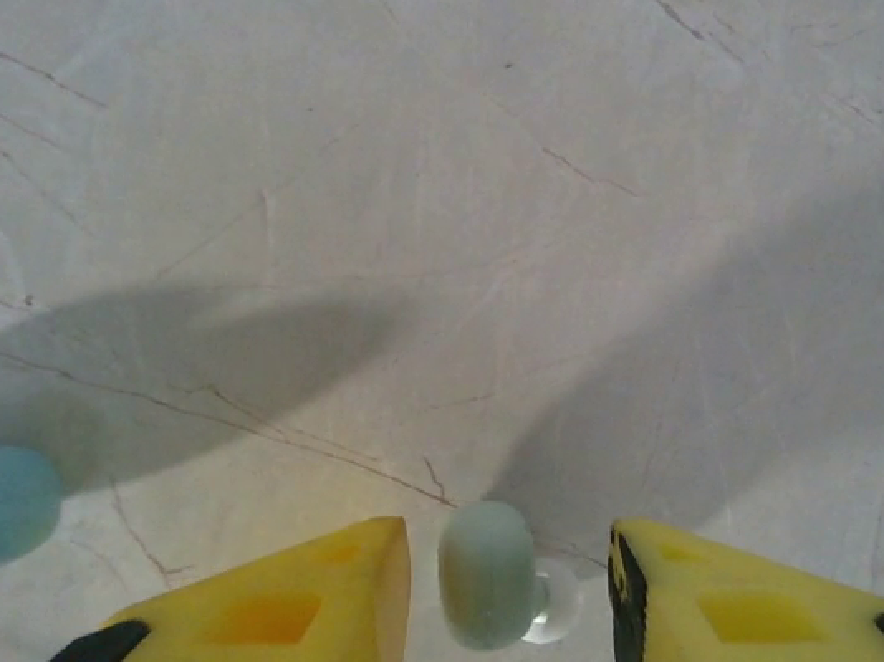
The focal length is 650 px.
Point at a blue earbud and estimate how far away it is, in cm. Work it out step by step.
Location: (10, 500)
Edge pixels: (19, 447), (19, 556)
Apparent size = 556 - 447 = 109 px
Actual size: about 1.3 cm
Depth = focal length * actual size / apparent size = 650 * 1.3 / 109 = 7.8 cm
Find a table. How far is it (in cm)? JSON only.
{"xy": [507, 156], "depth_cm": 9.2}
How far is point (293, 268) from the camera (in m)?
0.087
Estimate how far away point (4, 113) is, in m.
0.074
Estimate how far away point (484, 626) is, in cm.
9.0
